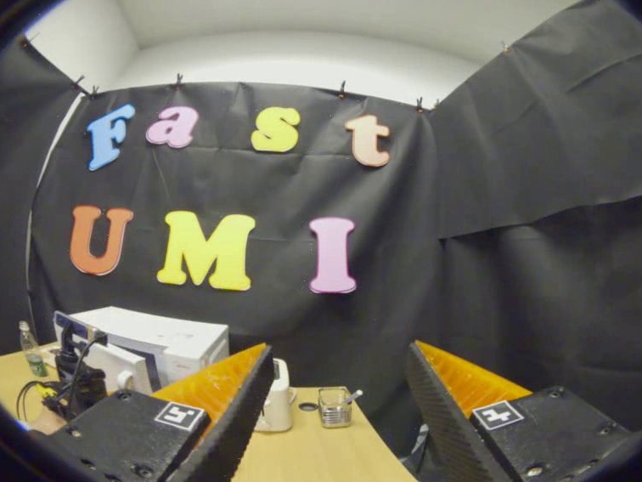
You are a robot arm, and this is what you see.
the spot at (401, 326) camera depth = 0.966 meters
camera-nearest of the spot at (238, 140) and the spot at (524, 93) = the spot at (524, 93)
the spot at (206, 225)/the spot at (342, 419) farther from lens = the spot at (206, 225)
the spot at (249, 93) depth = 1.075 meters
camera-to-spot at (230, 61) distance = 1.292 meters
